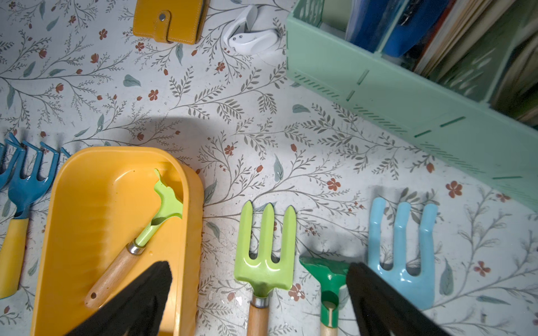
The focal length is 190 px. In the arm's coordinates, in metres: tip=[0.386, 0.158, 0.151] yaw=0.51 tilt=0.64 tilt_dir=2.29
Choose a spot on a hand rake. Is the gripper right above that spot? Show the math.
Hand rake: at (268, 274)
Going straight down, the gripper lands at: (279, 227)
Gap right in the picture: about -0.014 m
Gap up in the picture: about -0.051 m
Picture right, in the arm's axes = (cos(yaw), sin(yaw)) = (cos(0.51), sin(0.51)) = (0.873, 0.488)
Picture up, in the arm's axes = (-sin(yaw), cos(yaw)) = (-0.488, 0.873)
Move = gap right * picture right + gap up * picture up = -0.014 * (0.873, 0.488) + (-0.051) * (-0.488, 0.873) = (0.013, -0.051) m
Target = tip + move = (0.386, 0.158) + (0.013, -0.051) = (0.399, 0.107) m
Distance to move = sqrt(0.013^2 + (-0.051)^2) = 0.053 m
Lined up (within 0.02 m)? 0.053 >= 0.02, so no
